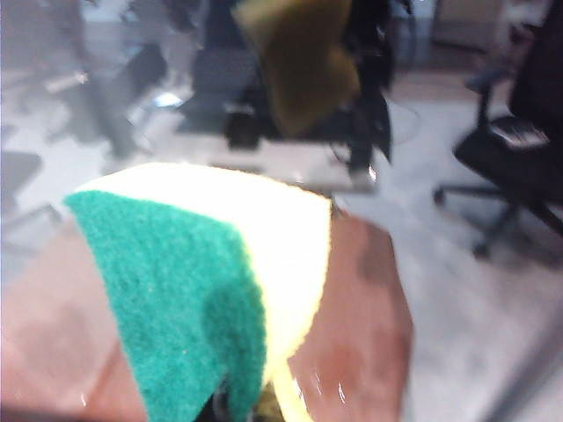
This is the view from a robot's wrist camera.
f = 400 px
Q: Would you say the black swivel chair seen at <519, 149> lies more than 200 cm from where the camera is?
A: no
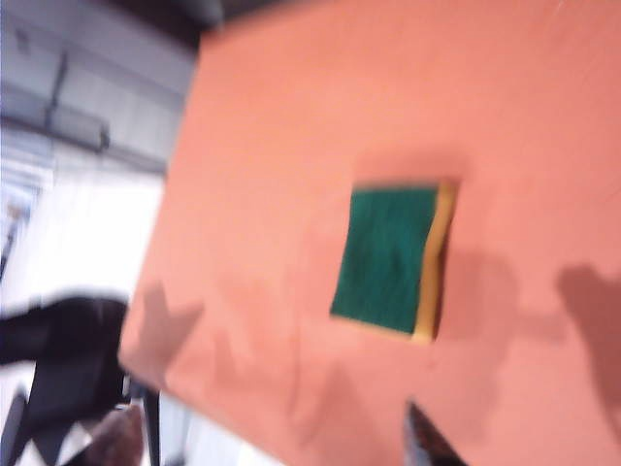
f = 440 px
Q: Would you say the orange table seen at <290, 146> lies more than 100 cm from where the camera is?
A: no
